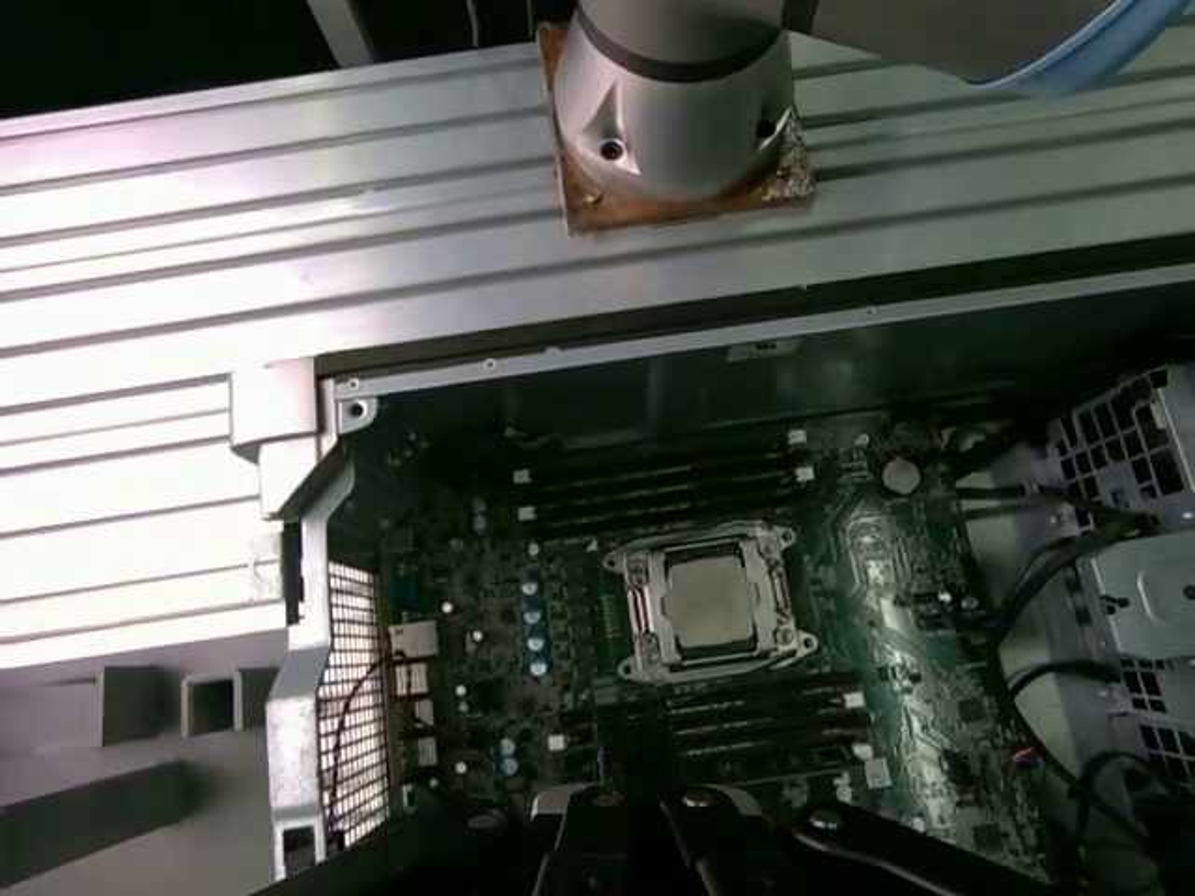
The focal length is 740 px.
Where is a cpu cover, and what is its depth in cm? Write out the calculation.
Position in the image: (645, 594)
Edges: (629, 618), (789, 588)
Size in pixels = √((789 - 629)² + (618 - 588)²) = 163 px
True size ≈ 8.4 cm
Distance from the camera = focal length · true size / size in pixels = 740 · 8.4 / 163 = 38.1 cm
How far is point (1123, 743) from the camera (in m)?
0.379
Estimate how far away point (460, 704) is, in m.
0.377
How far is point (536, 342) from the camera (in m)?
0.267
